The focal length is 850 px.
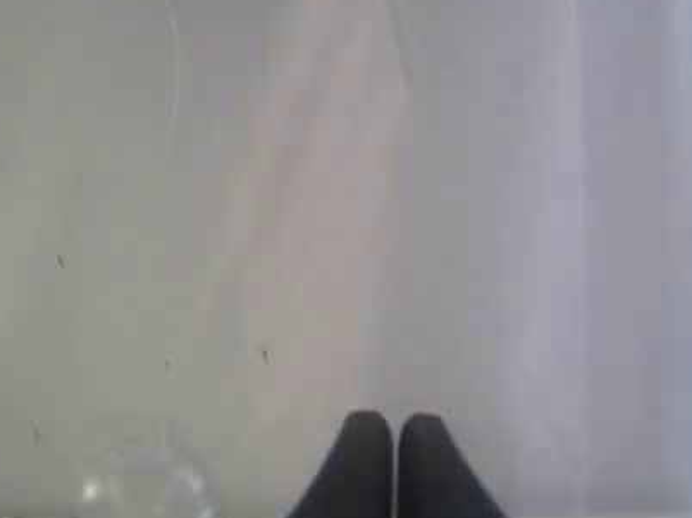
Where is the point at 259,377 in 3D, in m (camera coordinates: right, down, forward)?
(-0.080, 0.109, 0.783)

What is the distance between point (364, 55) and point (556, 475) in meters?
0.418

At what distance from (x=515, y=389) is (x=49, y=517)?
466mm

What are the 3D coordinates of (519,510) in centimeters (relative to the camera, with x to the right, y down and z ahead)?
(16.2, 23.5, 78.6)

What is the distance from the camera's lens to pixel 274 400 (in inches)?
30.93

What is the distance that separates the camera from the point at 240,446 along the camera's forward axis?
0.797 m

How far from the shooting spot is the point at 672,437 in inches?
30.00

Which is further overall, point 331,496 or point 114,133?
point 114,133

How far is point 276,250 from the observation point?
2.490ft

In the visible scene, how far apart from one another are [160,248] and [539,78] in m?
0.363

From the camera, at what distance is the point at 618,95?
714 mm

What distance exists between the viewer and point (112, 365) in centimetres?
79.4

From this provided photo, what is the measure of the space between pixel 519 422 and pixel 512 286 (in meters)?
0.128

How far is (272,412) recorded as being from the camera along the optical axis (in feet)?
2.585

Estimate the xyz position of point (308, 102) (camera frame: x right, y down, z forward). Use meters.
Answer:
(-0.032, -0.135, 0.734)

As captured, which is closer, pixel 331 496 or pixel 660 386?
pixel 331 496

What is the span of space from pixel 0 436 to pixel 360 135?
44.5 cm

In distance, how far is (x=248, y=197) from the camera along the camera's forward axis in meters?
0.753

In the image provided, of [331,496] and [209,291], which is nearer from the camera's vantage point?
[331,496]

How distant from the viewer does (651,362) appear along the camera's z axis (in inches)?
29.55

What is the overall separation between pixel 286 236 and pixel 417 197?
0.121 meters
